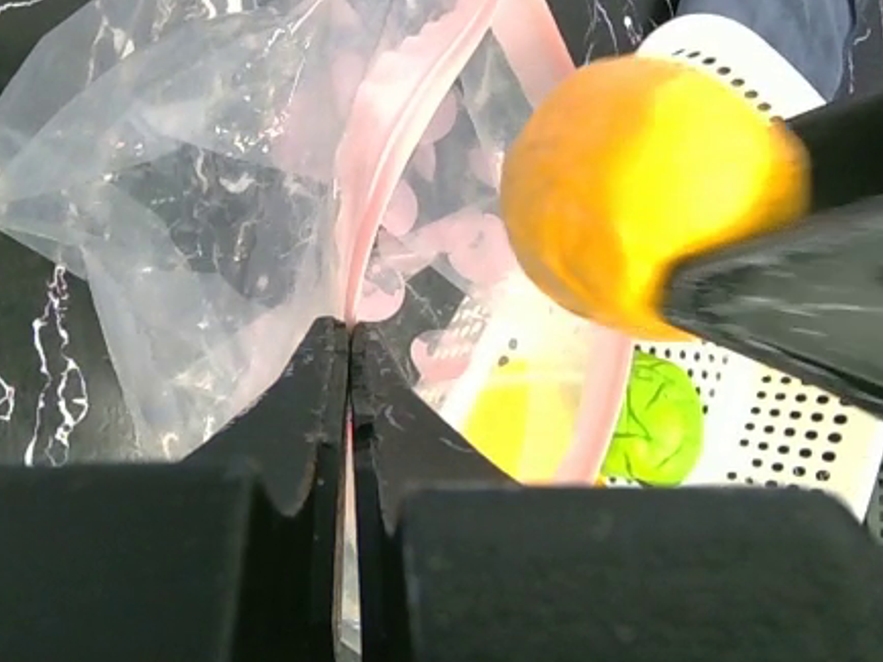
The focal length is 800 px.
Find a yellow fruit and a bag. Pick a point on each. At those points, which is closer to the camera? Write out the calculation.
Yellow fruit: at (643, 168), depth ≈ 13.6 cm
Bag: at (255, 145), depth ≈ 36.1 cm
Depths: 13.6 < 36.1
Answer: yellow fruit
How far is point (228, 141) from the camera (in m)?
0.359
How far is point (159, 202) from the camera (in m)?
0.351
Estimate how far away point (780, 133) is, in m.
0.142
